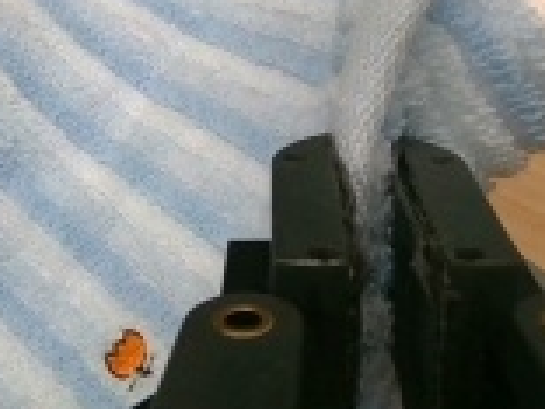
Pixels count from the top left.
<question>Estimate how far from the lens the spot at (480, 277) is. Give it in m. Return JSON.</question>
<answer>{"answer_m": 0.08}</answer>
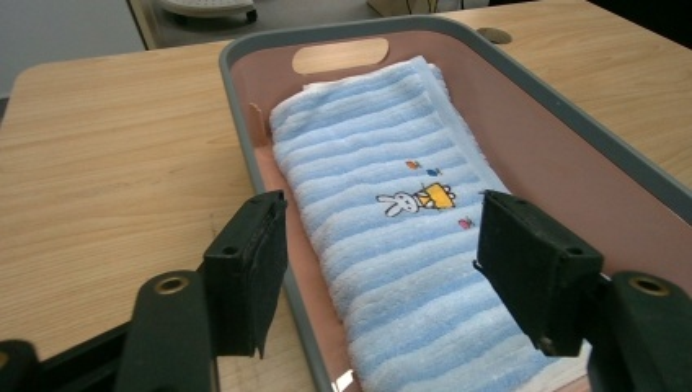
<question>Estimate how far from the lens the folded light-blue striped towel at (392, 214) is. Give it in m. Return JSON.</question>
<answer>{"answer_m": 0.23}</answer>
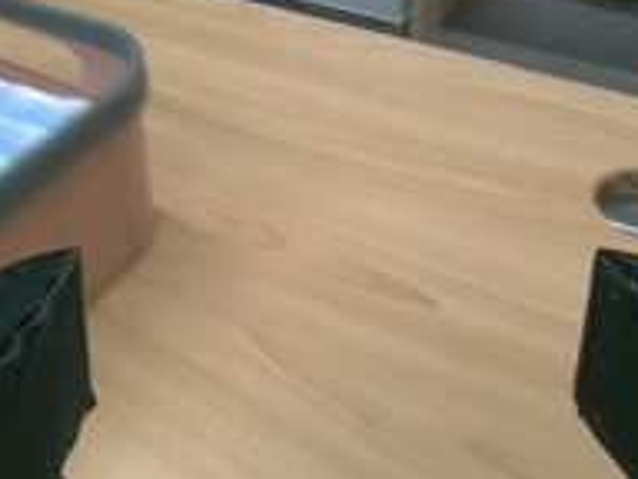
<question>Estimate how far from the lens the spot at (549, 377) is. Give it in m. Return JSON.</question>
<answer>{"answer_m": 0.27}</answer>
